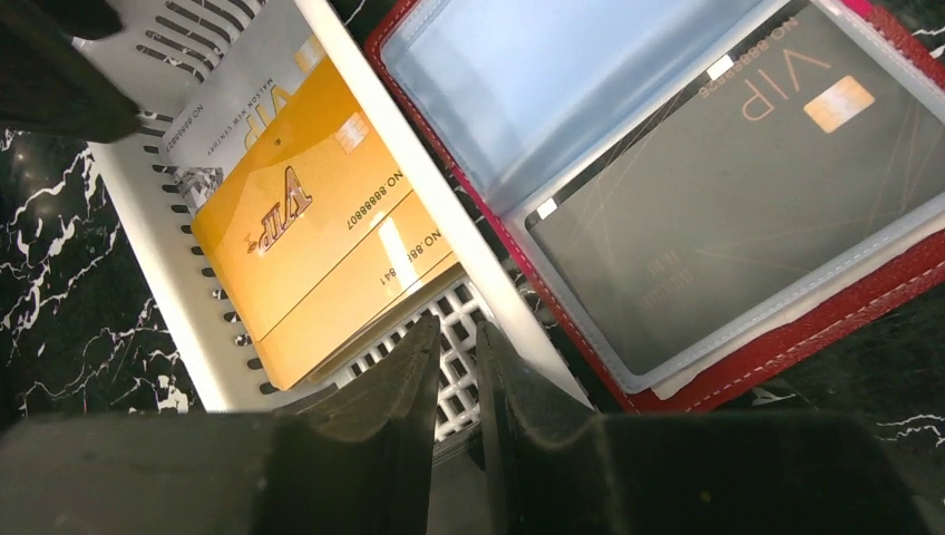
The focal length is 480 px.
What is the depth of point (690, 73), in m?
0.12
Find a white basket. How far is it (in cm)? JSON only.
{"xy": [158, 58], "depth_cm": 18.2}
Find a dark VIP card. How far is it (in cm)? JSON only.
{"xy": [762, 175], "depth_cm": 11.5}
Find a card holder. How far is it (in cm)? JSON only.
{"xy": [654, 301], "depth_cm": 12.6}
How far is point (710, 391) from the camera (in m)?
0.13
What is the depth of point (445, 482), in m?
0.16
